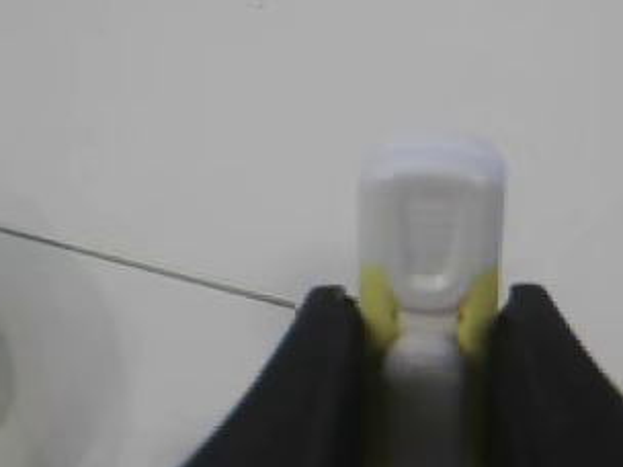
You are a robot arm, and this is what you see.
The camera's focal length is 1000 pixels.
Could you work out the distance between the point at (603,322) and the point at (27,279)?
A: 36 centimetres
B: 14 centimetres
C: 58 centimetres
D: 22 centimetres
Answer: D
In this image, which is closer: the point at (27,279) or the point at (216,15)?
A: the point at (27,279)
B: the point at (216,15)
Answer: A
How far are the point at (619,384) and the point at (267,351) from each other?
A: 8 centimetres
B: 13 centimetres
Answer: B
Checking: how far is the point at (591,179) from the point at (216,15)?
A: 5 centimetres
B: 21 centimetres
C: 10 centimetres
Answer: B
Estimate the distance between the camera and the point at (619,384).
A: 18 centimetres
B: 35 centimetres
C: 9 centimetres
Answer: B
Who's closer to the camera, the point at (267,351) or the point at (464,408)?
A: the point at (464,408)
B: the point at (267,351)
Answer: A
